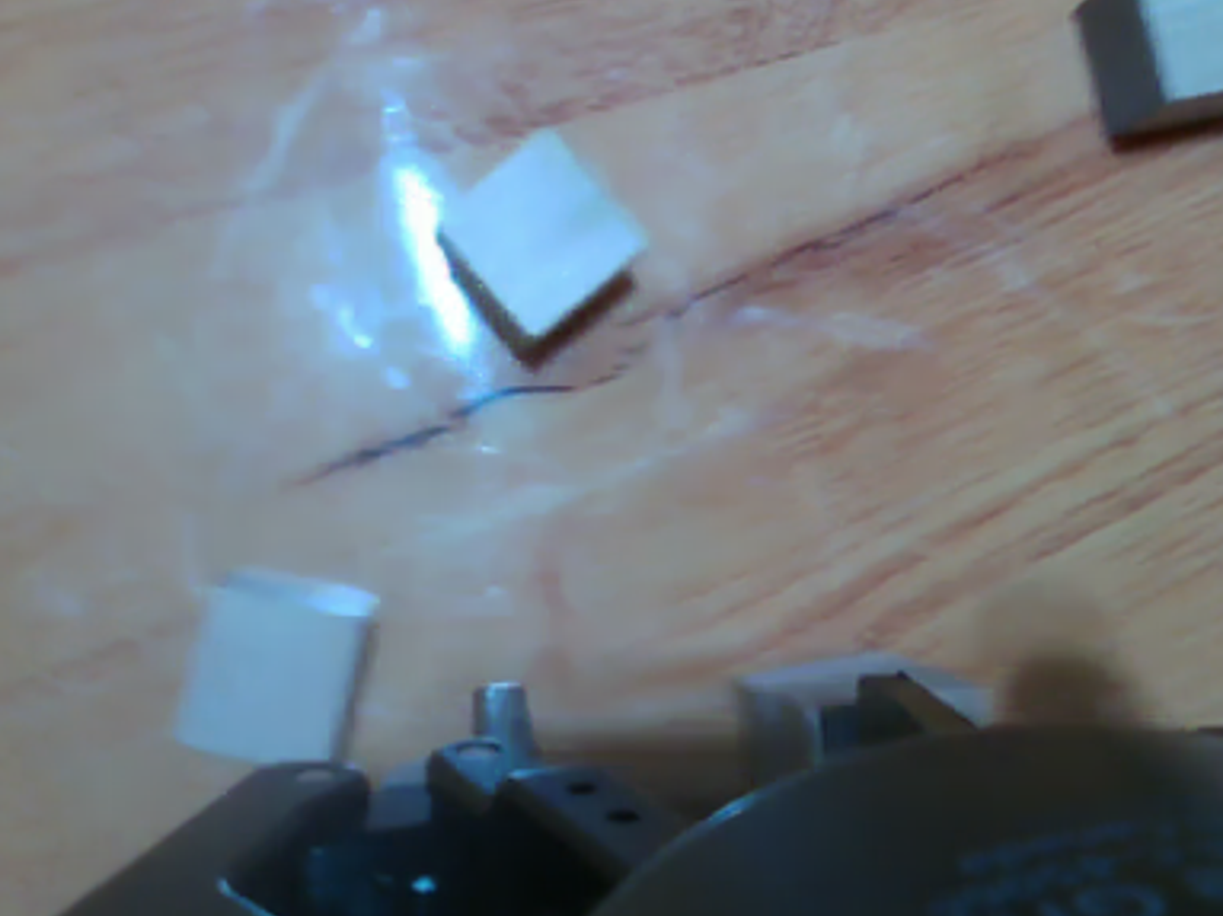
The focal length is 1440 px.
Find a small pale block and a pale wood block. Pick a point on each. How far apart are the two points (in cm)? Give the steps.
Small pale block: pixel (263, 713), depth ≈ 26.6 cm
Pale wood block: pixel (541, 234), depth ≈ 27.4 cm
Offset in the image plane ≈ 10.3 cm
Depth offset = 27.4 − 26.6 = 0.8 cm
Straight-line distance = √(offset in the image plane² + depth offset²) = √(10.3² + 0.8²) = 10.3 cm
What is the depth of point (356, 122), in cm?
30.6
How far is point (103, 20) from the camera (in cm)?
30.8
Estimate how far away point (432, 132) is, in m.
0.31
